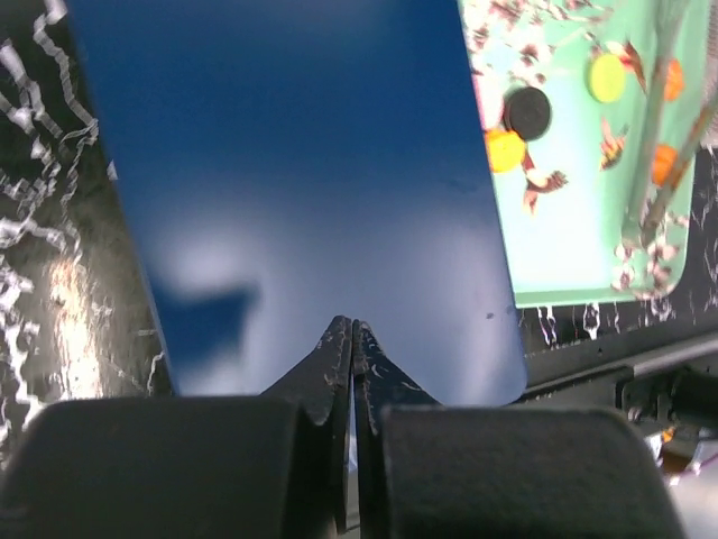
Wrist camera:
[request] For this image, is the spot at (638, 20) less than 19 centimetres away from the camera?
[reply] no
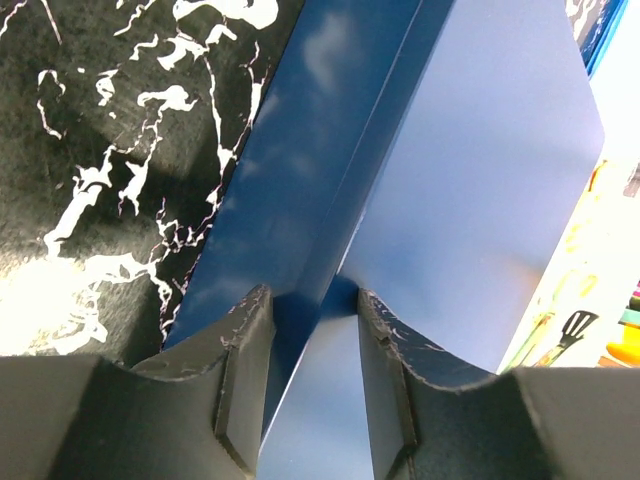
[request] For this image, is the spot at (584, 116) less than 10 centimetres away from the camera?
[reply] no
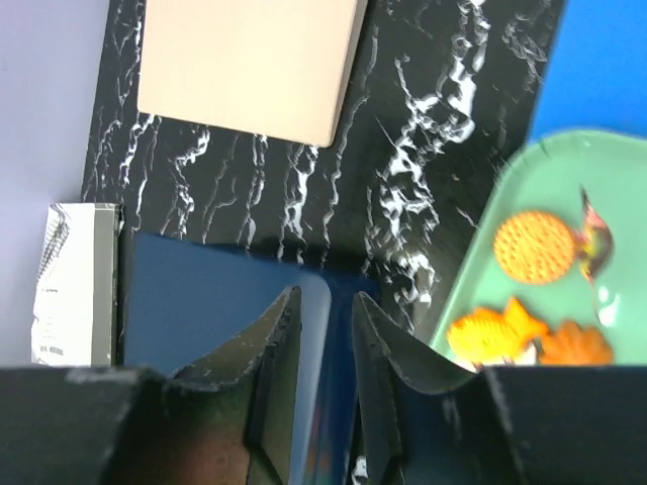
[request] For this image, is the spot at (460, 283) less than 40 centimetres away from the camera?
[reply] yes
